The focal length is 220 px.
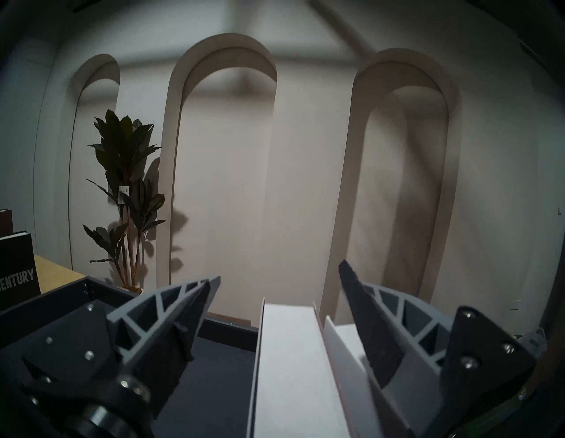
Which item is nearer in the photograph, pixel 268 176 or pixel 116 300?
pixel 116 300

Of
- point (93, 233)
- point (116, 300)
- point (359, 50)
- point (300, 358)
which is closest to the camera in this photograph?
point (300, 358)

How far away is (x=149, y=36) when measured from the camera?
137.2 cm

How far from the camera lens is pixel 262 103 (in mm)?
1542

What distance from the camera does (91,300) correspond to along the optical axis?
454 mm

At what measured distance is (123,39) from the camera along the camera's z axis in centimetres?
139.2

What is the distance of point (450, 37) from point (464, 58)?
7.41 inches

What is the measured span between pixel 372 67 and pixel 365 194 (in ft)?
3.089

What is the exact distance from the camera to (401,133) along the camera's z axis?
1.465 m

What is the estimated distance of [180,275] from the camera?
1813 mm

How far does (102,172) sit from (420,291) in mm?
2897

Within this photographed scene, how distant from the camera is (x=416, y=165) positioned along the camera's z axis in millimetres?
1480

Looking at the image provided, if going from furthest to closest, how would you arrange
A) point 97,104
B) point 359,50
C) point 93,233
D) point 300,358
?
point 97,104 → point 93,233 → point 359,50 → point 300,358

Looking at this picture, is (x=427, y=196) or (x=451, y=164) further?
(x=427, y=196)

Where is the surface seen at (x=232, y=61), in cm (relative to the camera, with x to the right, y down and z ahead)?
(-36.3, -122.2, 152.7)

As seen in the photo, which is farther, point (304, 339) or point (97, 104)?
point (97, 104)

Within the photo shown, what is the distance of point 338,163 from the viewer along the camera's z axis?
136.1cm

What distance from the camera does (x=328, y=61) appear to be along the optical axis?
1.283 metres

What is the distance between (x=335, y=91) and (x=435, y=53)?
0.795 meters

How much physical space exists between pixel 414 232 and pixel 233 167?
1458mm

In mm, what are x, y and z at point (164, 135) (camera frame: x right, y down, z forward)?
(-846, -622, 1495)

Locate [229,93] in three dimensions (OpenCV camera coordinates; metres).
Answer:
(-0.384, -0.964, 1.563)

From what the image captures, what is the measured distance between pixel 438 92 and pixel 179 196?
2.189 metres
